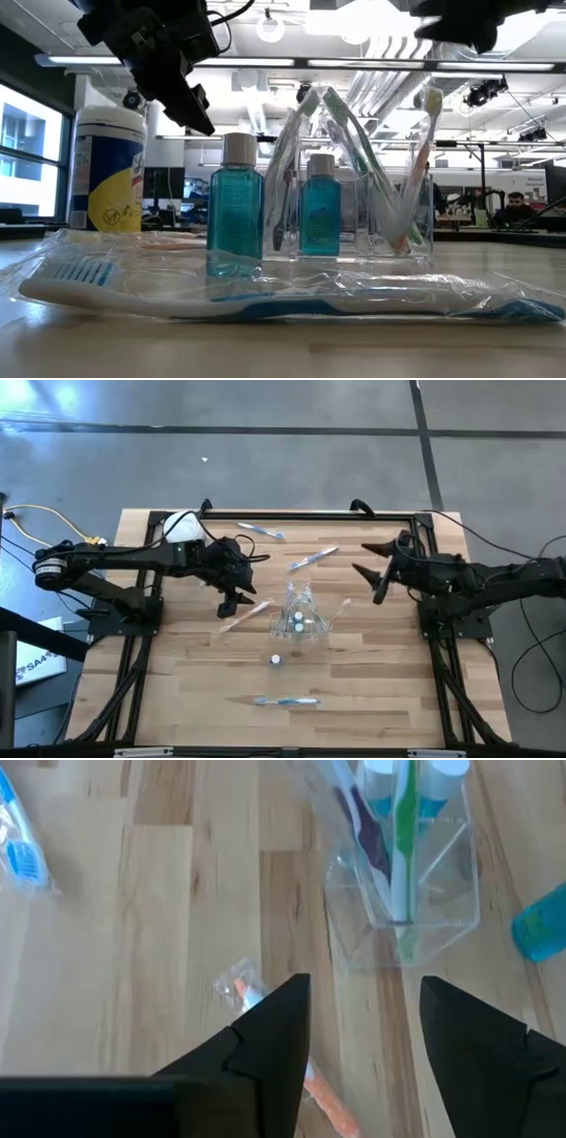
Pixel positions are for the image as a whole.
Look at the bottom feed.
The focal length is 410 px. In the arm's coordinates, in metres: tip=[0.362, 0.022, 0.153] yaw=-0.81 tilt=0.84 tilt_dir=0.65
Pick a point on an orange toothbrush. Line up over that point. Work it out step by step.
Orange toothbrush: at (331, 1108)
Where the gripper would land: (324, 1076)
Gap right in the picture: about 0.003 m
Gap up in the picture: about -0.017 m
Picture right, in the arm's axes = (cos(yaw), sin(yaw)) = (cos(-0.81), sin(-0.81)) = (0.689, -0.724)
Picture up, in the arm's axes = (-sin(yaw), cos(yaw)) = (0.724, 0.689)
Move = gap right * picture right + gap up * picture up = 0.003 * (0.689, -0.724) + (-0.017) * (0.724, 0.689) = (-0.010, -0.014) m
New position = tip + move = (0.362, 0.022) + (-0.010, -0.014) = (0.352, 0.008) m
Distance to move = sqrt((-0.010)^2 + (-0.014)^2) = 0.017 m
Lined up to begin with (within 0.02 m)? 0.017 < 0.02, so yes
